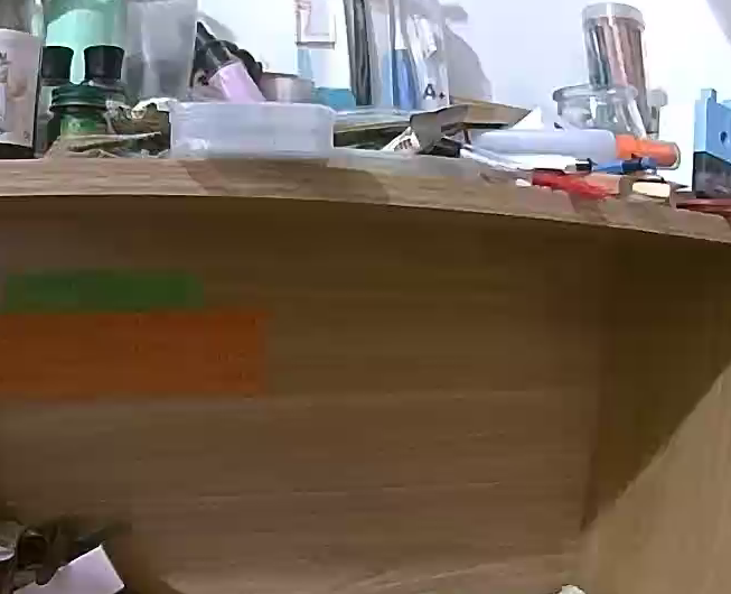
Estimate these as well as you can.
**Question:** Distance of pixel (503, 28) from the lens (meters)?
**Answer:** about 0.58 meters

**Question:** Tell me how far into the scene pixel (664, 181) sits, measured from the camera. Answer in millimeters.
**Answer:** about 370 millimeters

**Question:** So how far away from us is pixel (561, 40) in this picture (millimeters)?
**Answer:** about 607 millimeters

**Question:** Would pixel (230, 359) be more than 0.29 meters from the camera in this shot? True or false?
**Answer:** true

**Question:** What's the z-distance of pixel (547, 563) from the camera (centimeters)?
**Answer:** about 62 centimeters

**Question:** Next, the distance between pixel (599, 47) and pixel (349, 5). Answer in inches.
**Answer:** about 8 inches

